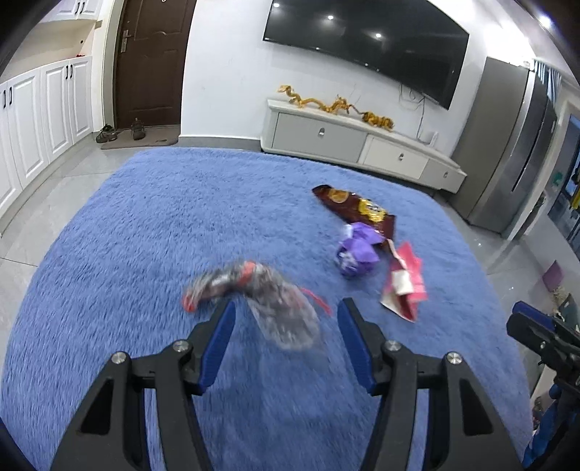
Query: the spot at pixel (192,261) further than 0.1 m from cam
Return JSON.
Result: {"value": true}
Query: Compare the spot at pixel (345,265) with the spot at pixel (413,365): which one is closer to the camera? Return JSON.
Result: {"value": "spot at pixel (413,365)"}
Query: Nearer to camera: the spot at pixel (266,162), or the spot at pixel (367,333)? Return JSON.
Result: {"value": "spot at pixel (367,333)"}
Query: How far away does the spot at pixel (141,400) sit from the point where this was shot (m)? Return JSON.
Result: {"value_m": 0.056}
